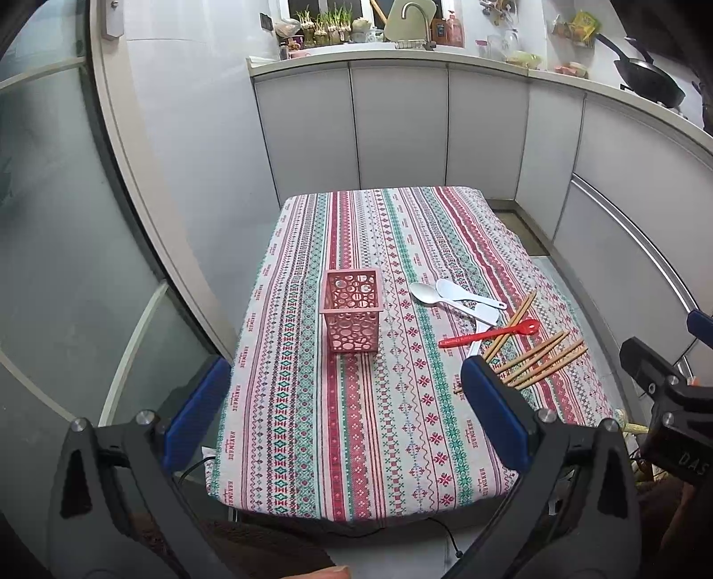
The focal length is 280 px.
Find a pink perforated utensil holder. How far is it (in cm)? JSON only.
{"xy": [347, 326], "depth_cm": 35.1}
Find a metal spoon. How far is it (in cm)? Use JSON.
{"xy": [427, 294], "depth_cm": 45.2}
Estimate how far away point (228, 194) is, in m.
0.778
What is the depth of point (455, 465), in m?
0.254
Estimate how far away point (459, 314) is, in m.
0.422
